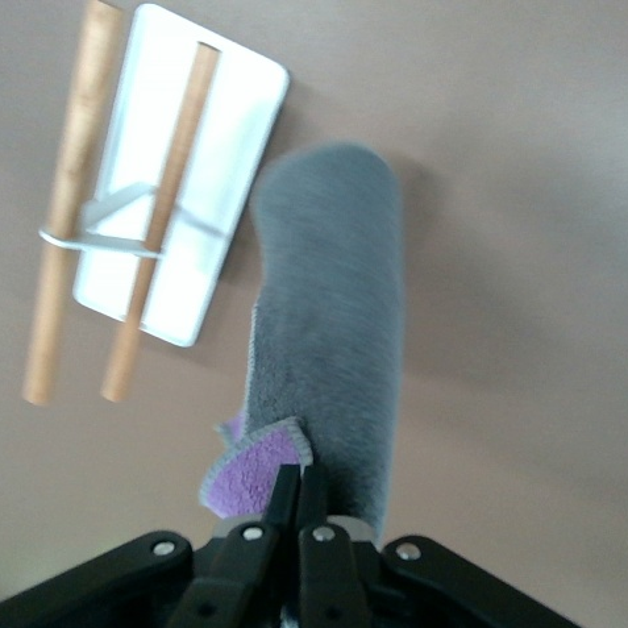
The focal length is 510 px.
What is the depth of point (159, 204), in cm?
29.1
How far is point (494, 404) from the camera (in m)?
0.445
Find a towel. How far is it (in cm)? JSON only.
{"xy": [335, 316], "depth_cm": 18.3}
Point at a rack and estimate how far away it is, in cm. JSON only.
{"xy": [217, 146], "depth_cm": 36.8}
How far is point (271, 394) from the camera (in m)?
0.177
